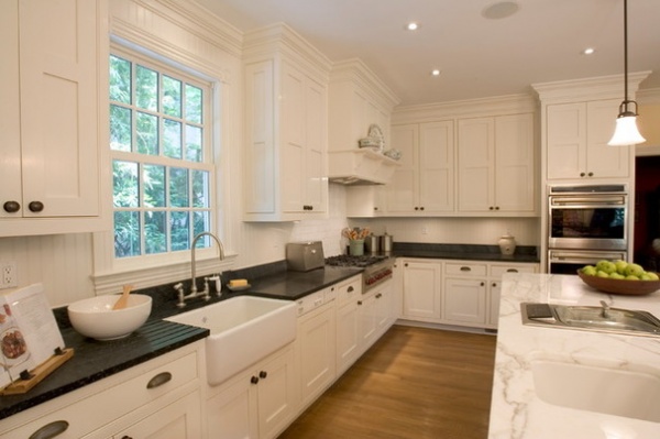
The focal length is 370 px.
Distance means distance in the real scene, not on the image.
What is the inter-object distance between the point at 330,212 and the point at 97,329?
292 centimetres

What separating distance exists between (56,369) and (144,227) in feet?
3.43

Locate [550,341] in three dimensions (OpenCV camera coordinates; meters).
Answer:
(0.83, 0.46, 1.40)

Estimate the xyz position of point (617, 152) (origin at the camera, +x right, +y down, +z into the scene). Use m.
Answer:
(2.79, -0.65, 3.62)

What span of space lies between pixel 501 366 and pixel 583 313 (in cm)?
83

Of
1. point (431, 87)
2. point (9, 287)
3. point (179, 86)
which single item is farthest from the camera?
point (431, 87)

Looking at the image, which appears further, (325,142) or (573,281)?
(325,142)

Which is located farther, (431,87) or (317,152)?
(431,87)

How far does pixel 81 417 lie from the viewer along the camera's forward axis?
3.96ft

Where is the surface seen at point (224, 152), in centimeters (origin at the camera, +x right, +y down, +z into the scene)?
(-75, -48, 268)

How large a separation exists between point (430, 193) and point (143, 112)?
3435 mm

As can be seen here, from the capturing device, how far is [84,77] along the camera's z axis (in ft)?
5.05

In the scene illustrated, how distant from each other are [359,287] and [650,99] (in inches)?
146

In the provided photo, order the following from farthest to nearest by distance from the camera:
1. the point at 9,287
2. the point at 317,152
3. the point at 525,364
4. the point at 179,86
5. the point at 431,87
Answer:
the point at 431,87, the point at 317,152, the point at 179,86, the point at 9,287, the point at 525,364

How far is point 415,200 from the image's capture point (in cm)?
475

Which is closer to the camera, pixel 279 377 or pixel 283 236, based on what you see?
pixel 279 377

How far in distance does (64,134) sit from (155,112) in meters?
0.84

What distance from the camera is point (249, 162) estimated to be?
283cm

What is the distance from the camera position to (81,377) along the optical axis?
120 centimetres

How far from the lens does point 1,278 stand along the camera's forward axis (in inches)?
60.0

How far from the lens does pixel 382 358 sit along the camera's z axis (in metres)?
3.57

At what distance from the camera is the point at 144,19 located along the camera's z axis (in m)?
2.08

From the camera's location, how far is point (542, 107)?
12.7 ft
